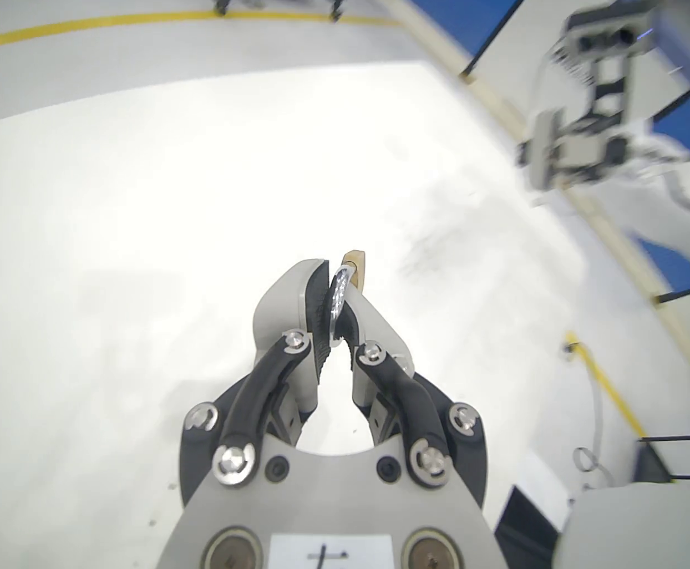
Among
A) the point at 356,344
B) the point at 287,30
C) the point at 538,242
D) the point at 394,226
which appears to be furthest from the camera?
the point at 287,30

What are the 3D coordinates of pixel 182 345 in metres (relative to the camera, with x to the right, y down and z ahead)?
(-0.127, 0.048, 0.201)

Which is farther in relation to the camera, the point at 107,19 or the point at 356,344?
the point at 107,19

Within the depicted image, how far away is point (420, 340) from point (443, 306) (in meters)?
0.060

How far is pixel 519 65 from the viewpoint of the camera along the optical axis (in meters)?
2.200

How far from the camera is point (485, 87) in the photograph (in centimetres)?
246.9

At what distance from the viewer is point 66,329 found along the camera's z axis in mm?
173

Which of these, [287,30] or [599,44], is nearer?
[599,44]

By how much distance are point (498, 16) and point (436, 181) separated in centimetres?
292.2

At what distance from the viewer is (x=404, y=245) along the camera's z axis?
0.337 m

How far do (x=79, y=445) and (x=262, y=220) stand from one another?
0.737 ft

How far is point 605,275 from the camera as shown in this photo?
2261 millimetres

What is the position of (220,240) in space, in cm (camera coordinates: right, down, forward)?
(-11.7, -4.1, 24.4)

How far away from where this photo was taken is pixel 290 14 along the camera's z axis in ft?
5.547

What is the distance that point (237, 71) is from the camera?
128.0 cm

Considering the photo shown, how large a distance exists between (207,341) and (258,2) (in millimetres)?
2409

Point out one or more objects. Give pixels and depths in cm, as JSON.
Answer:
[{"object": "silver shackle", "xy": [338, 295], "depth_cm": 11.5}]

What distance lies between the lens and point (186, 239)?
23.1 centimetres
